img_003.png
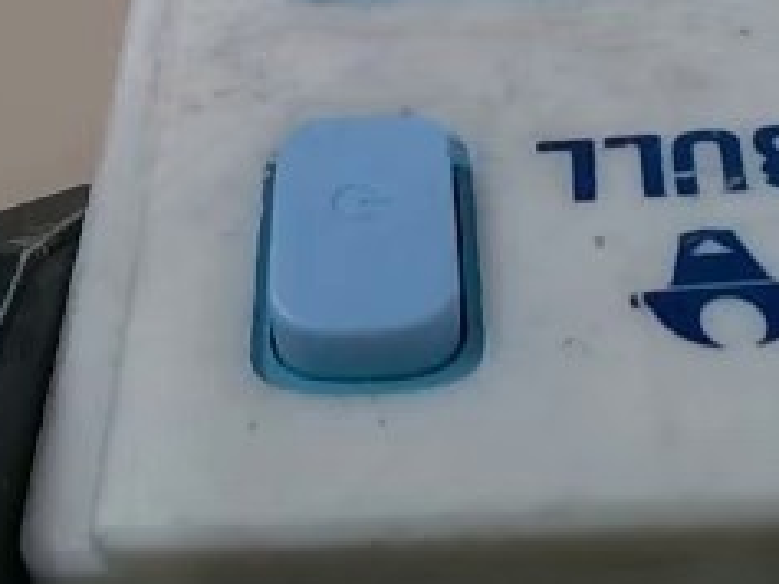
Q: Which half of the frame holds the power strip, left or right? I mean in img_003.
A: Right
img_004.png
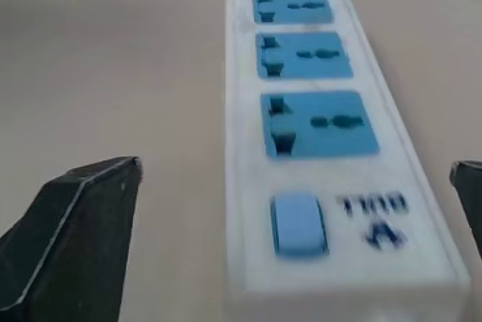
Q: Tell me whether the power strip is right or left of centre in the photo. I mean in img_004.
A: Right
